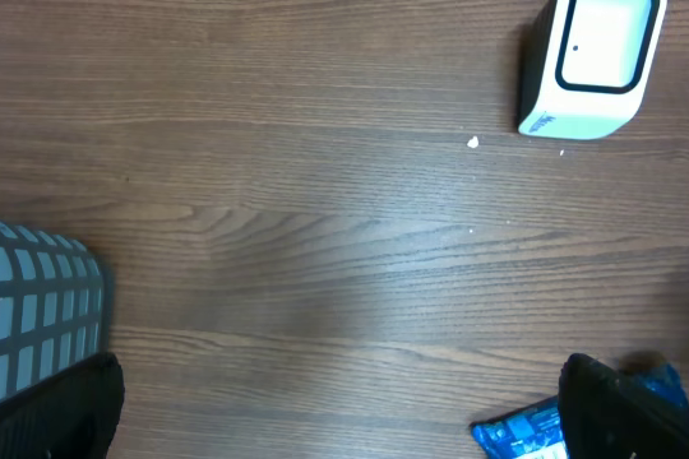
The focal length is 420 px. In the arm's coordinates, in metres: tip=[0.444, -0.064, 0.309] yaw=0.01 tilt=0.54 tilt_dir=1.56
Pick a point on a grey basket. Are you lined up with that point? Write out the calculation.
Grey basket: pixel (17, 281)
Going straight down, the gripper lands at: (329, 293)
Error right in the image ≈ -0.195 m
Error up in the image ≈ 0.015 m
Image right, in the arm's axes = (cos(yaw), sin(yaw)) = (cos(0.01), sin(0.01)) = (1.000, 0.010)
Image up, in the arm's axes = (-sin(yaw), cos(yaw)) = (-0.010, 1.000)
Move = error right × image right + error up × image up = -0.195 × (1.000, 0.010) + 0.015 × (-0.010, 1.000) = (-0.195, 0.013) m
New position = tip + move = (0.444, -0.064) + (-0.195, 0.013) = (0.249, -0.051) m
Distance to move = √((-0.195)² + 0.013²) = 0.195 m
Lined up (within 0.02 m)? 0.195 ≥ 0.02, so no
